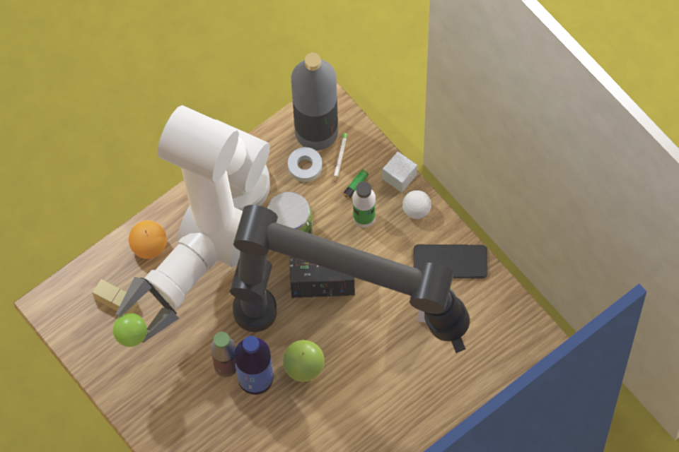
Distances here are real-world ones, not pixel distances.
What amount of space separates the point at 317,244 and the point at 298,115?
0.50 m

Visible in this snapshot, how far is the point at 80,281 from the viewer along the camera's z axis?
477.5 centimetres

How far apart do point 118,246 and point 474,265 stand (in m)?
0.70

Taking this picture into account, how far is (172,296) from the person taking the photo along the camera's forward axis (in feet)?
14.92

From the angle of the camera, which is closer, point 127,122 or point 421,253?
point 421,253

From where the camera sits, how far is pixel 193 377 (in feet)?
15.39

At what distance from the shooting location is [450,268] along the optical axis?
4.77 metres

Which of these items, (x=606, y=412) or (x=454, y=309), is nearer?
(x=454, y=309)

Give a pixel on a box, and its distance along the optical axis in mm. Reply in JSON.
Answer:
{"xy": [317, 281], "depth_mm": 4681}

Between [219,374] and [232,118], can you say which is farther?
[232,118]

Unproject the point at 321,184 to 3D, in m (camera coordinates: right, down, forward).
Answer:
(-0.036, -0.083, 4.851)

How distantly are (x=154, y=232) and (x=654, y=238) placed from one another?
98.8 cm

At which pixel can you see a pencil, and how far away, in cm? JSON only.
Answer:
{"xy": [340, 156], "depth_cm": 486.7}

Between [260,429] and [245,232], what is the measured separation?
0.49 m

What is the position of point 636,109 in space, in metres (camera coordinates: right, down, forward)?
(0.552, -0.218, 4.518)

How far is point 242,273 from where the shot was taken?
14.799ft

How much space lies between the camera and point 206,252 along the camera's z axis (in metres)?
4.58

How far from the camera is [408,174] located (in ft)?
15.76

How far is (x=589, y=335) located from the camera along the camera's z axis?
13.750 ft
